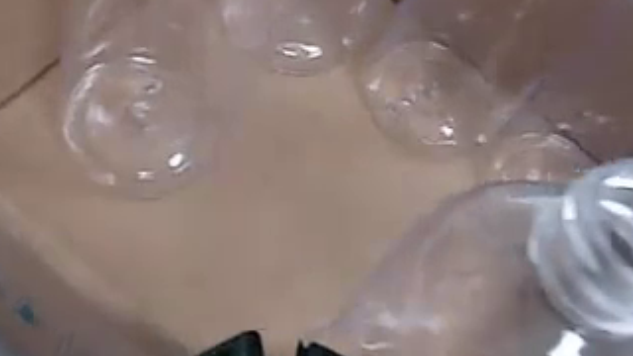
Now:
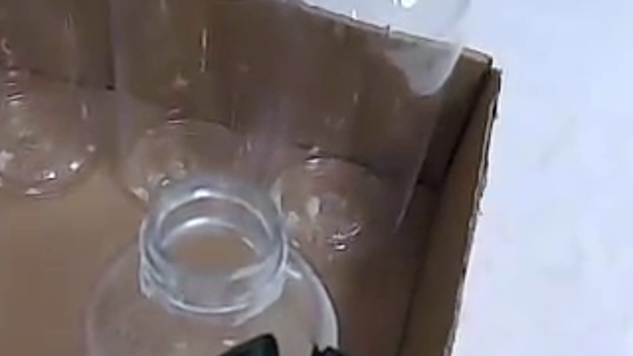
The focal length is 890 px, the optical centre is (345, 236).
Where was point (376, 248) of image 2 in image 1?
hidden
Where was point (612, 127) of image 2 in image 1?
out of view
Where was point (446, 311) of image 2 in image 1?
out of view
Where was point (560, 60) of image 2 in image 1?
out of view
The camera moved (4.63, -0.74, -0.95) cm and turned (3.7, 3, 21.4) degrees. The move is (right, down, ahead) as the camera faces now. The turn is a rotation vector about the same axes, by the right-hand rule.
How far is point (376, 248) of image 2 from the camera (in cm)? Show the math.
In image 1: hidden, so can't triangulate
Estimated depth ≈ 27.1 cm
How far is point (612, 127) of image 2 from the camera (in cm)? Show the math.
In image 1: out of view, so can't triangulate
Estimated depth ≈ 32.3 cm
